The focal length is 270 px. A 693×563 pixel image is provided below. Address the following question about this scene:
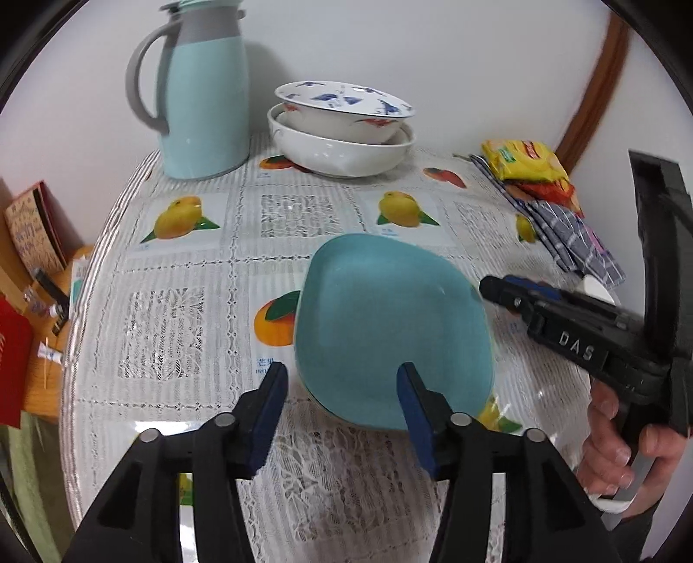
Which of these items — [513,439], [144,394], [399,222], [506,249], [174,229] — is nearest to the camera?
[513,439]

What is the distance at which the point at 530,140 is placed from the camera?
461mm

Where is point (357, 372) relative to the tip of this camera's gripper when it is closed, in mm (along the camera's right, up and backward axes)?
(11, -13, -45)

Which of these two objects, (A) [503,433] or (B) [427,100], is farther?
(B) [427,100]

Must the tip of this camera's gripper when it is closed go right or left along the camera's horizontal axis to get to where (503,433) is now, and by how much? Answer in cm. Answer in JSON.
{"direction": "right", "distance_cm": 5.4}

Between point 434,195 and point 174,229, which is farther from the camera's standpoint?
point 434,195

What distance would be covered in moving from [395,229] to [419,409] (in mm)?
218

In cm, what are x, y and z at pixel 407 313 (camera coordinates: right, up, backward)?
(5.2, -0.9, -20.7)

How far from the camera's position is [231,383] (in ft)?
0.538

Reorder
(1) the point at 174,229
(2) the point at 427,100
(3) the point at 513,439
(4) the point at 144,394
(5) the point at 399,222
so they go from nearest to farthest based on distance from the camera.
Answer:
(3) the point at 513,439, (4) the point at 144,394, (1) the point at 174,229, (5) the point at 399,222, (2) the point at 427,100

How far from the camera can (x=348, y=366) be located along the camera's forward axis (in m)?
0.175

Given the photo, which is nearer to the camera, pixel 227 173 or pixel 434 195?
pixel 227 173

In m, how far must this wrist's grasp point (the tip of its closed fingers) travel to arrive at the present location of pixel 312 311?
0.061

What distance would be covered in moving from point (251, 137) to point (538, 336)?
446mm

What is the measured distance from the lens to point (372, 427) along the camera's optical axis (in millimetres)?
130

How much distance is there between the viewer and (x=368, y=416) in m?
0.140

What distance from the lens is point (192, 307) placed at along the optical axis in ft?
0.609

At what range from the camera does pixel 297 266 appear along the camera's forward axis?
22.4 cm

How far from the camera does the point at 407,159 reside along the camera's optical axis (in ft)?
1.268

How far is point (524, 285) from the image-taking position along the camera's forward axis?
154 mm

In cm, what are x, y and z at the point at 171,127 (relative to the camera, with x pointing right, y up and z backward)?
(-19.3, 19.8, -20.7)

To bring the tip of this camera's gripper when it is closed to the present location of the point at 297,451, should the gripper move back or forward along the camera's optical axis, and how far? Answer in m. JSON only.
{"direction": "forward", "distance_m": 0.019}

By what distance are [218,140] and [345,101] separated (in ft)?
0.684

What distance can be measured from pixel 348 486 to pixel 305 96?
0.454 metres

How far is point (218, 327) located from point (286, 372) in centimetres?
9.6

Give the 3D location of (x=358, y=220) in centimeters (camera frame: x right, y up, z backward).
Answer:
(1.7, 8.4, -26.6)

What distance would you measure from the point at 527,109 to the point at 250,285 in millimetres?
698
